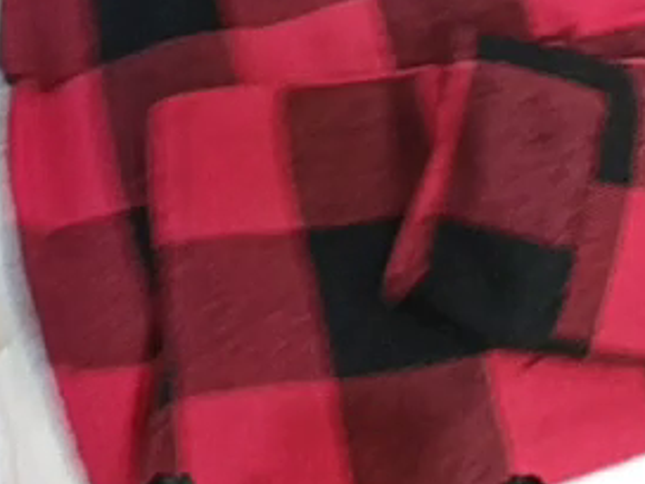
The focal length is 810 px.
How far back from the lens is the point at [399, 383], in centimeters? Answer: 19.7cm
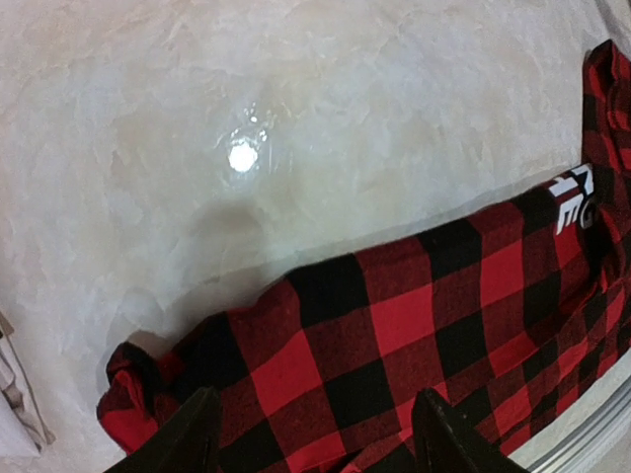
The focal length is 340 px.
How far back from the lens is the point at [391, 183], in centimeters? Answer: 19.8cm
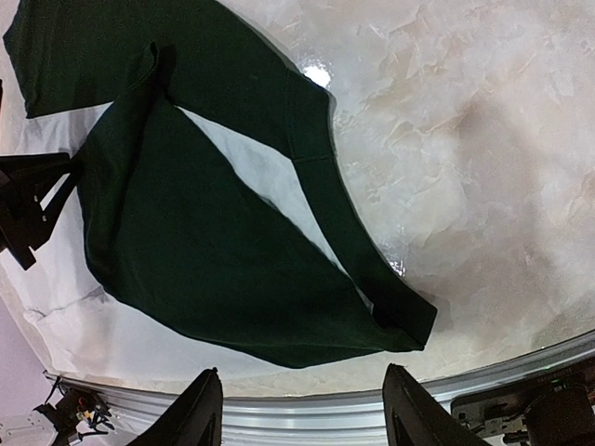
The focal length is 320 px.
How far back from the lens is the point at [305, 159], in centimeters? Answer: 19.1cm
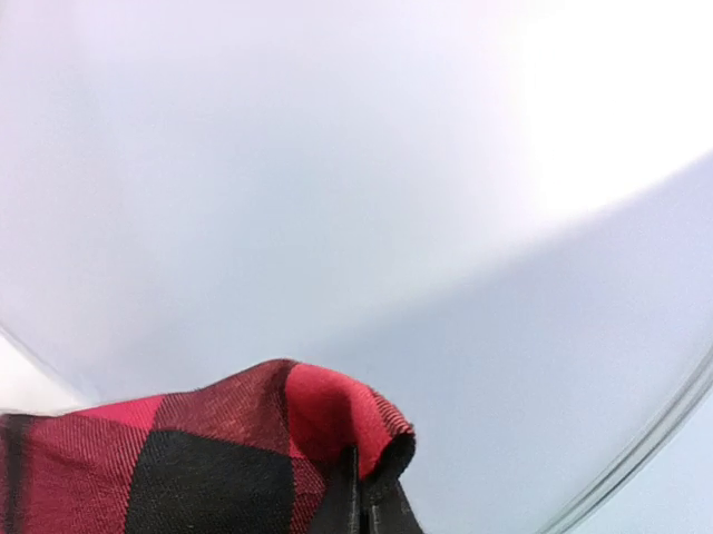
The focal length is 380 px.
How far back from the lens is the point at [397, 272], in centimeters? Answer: 35.5cm
